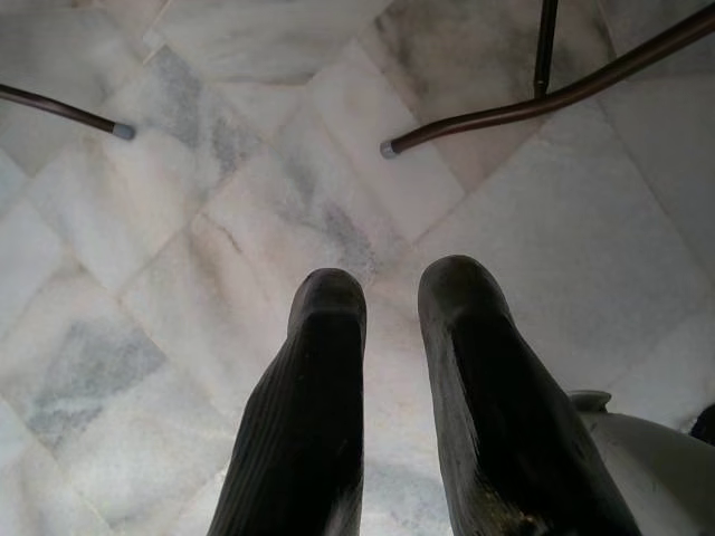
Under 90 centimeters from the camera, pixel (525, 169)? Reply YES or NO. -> YES
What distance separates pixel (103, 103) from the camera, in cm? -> 80.2 centimeters
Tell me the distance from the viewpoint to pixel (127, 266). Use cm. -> 75.8 centimeters
